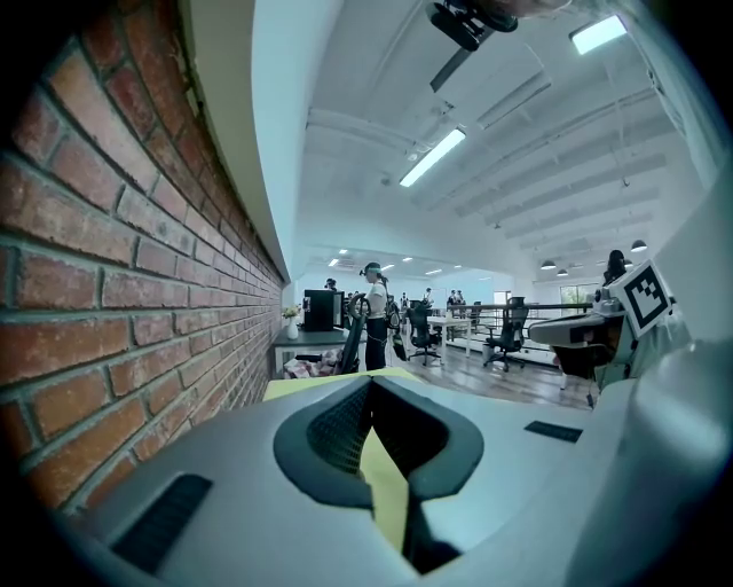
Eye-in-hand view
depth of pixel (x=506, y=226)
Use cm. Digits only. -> 416
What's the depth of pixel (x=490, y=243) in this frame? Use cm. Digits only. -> 437
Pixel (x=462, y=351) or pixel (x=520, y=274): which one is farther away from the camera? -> pixel (x=520, y=274)
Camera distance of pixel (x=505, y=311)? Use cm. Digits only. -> 226
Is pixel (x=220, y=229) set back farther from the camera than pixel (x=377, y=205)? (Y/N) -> N.
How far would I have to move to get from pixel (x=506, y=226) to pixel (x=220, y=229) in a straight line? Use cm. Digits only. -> 624
